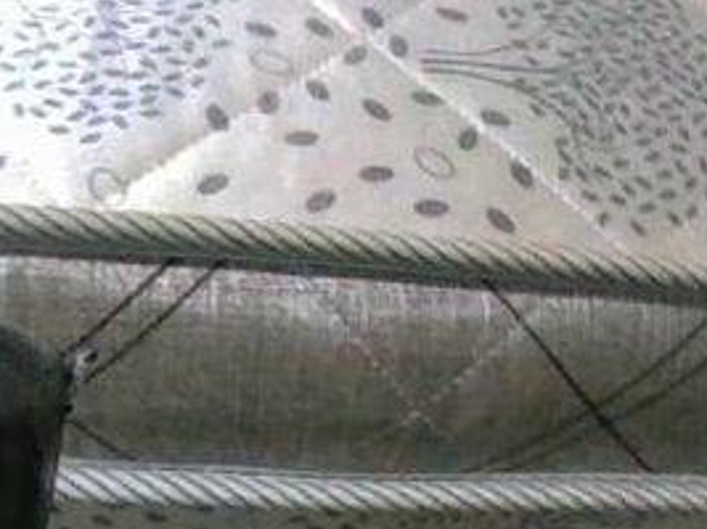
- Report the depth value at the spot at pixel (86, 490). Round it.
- 28 centimetres
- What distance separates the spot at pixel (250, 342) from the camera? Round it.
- 27 centimetres
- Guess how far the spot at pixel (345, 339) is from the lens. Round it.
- 27 centimetres
